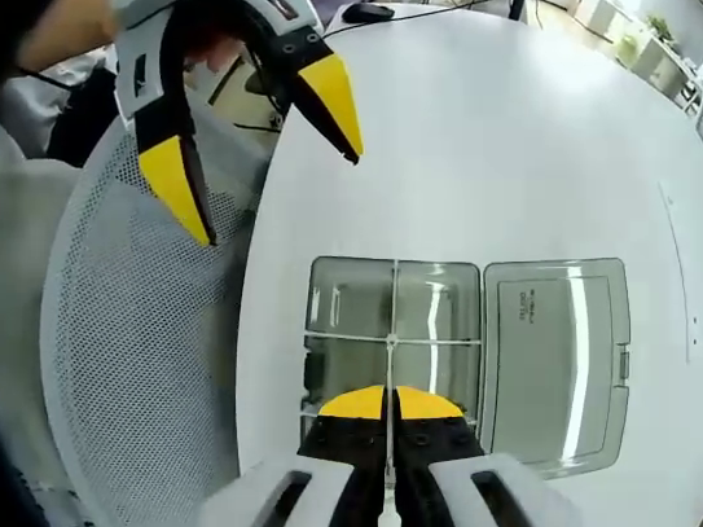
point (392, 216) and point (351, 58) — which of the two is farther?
point (351, 58)

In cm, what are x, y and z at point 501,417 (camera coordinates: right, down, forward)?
(10.2, 10.9, 14.8)

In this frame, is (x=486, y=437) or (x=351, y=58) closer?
(x=486, y=437)

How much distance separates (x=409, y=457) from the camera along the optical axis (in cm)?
5.9

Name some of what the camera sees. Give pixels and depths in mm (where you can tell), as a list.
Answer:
- grey mesh chair (139, 365)
- thin clear divider (391, 320)
- mouse (365, 12)
- lid (556, 352): 145 mm
- box (346, 307): 223 mm

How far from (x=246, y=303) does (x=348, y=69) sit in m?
0.338

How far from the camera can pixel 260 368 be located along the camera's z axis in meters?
0.219

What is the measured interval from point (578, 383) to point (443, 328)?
0.391 ft

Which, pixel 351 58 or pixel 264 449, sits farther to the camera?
pixel 351 58

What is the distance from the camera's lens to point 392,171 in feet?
0.846

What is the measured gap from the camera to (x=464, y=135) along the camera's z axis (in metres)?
0.262

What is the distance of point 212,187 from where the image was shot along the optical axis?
24.2 cm

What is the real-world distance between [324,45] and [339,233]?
167 mm

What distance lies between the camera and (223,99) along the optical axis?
1.631 meters

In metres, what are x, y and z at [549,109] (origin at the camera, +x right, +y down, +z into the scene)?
(0.273, -0.224, 0.266)

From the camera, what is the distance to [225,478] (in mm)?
194

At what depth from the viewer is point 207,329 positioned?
0.775 ft

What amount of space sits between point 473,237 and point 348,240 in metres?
0.112
